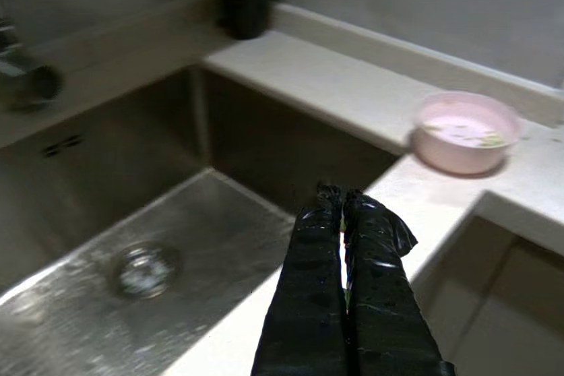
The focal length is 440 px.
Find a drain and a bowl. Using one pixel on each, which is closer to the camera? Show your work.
Drain: pixel (147, 261), depth ≈ 68.6 cm
Bowl: pixel (467, 124), depth ≈ 54.0 cm
Comparison: 54.0 < 68.6
Answer: bowl
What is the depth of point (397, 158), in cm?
55.7
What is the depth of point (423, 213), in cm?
45.9
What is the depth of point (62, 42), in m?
0.65
